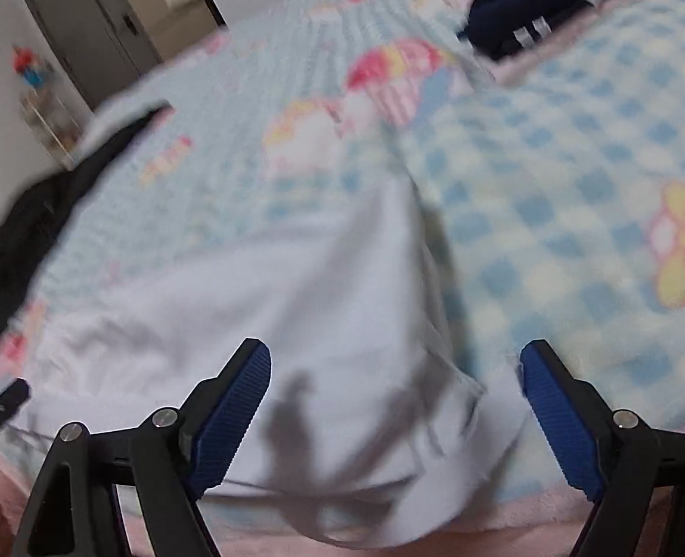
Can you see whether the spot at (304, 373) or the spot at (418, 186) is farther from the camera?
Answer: The spot at (418, 186), by depth.
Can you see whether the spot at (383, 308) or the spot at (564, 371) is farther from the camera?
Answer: The spot at (383, 308), by depth.
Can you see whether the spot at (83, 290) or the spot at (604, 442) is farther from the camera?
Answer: The spot at (83, 290), by depth.
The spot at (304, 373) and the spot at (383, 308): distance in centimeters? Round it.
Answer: They're about 4 centimeters apart.
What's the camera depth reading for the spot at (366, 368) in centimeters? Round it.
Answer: 11 centimeters from the camera.
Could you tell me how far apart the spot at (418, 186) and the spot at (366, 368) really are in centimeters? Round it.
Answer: I get 11 centimeters.
